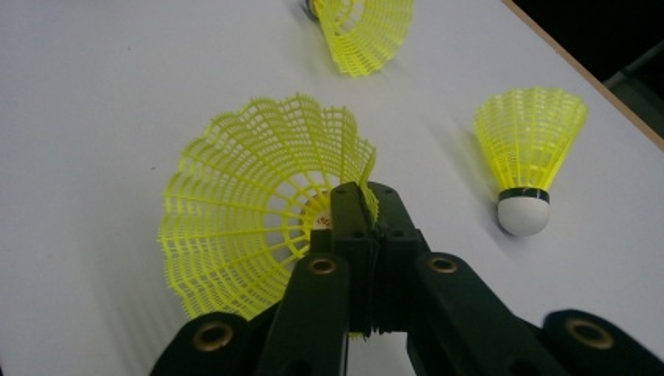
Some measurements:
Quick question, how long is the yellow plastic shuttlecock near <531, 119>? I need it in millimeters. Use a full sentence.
The longest visible dimension of the yellow plastic shuttlecock near <531, 119> is 70 millimeters.
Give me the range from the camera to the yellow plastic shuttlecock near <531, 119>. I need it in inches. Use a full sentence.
The camera is separated from the yellow plastic shuttlecock near <531, 119> by 7.7 inches.
